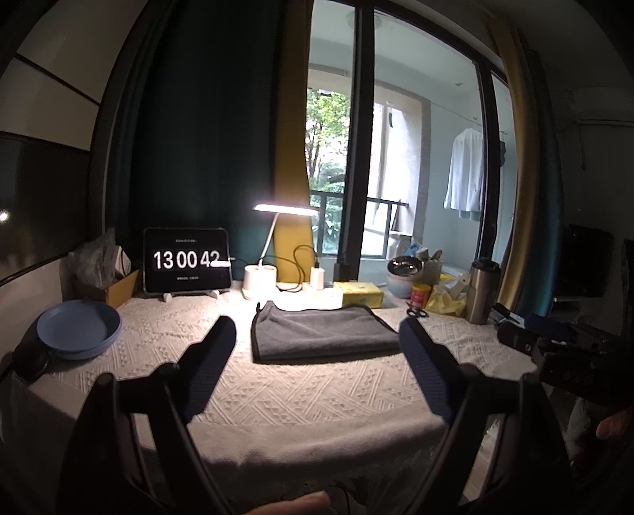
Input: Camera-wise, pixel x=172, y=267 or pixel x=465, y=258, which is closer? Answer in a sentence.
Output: That would be pixel x=172, y=267.
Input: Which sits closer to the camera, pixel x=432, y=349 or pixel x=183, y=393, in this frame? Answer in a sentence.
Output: Pixel x=183, y=393 is nearer the lens.
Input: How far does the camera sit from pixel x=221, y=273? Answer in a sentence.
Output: It's 0.634 meters away.
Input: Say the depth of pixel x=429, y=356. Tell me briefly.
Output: 0.085 meters or so.
